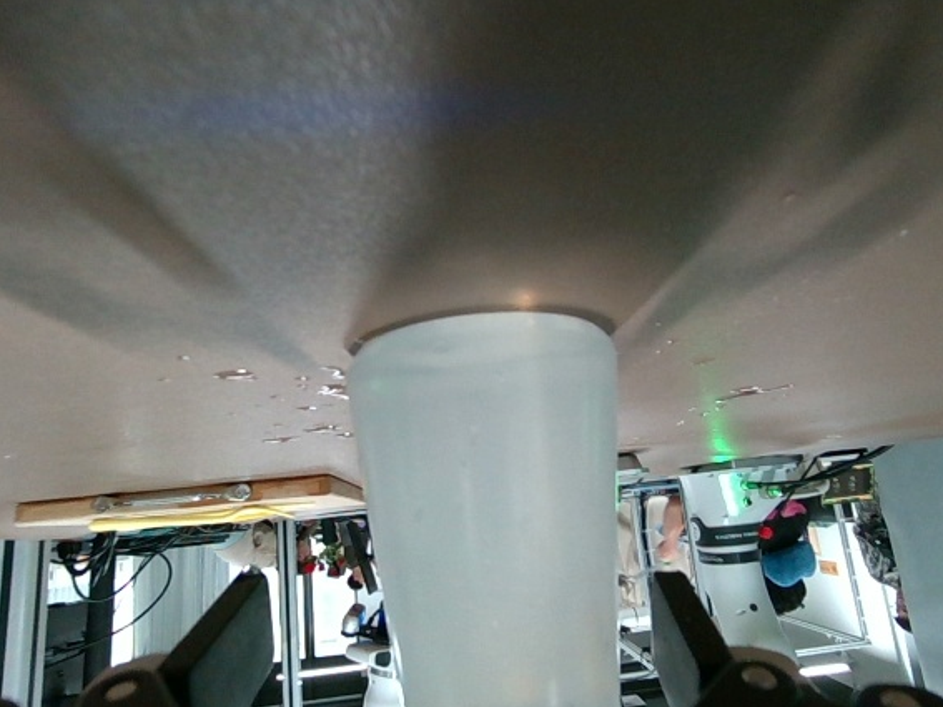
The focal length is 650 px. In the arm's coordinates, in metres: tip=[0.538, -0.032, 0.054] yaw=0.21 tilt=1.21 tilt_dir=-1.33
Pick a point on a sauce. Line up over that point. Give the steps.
Sauce: pixel (488, 526)
Where the gripper would land: (447, 350)
Gap right in the image ≈ 0.008 m
Gap up in the image ≈ 0.028 m, ignoring height (the point only appears below the landing spot because of the viewpoint)
Image right, in the arm's axes = (cos(yaw), sin(yaw)) = (cos(0.21), sin(0.21)) = (0.978, 0.208)
Image up, in the arm's axes = (-sin(yaw), cos(yaw)) = (-0.208, 0.978)
Move = gap right × image right + gap up × image up = 0.008 × (0.978, 0.208) + 0.028 × (-0.208, 0.978) = (0.002, 0.029) m
New position = tip + move = (0.538, -0.032) + (0.002, 0.029) = (0.540, -0.003) m
Distance to move = √(0.002² + 0.029²) = 0.029 m
Already lined up (within 0.02 m)? 0.029 ≥ 0.02, so no
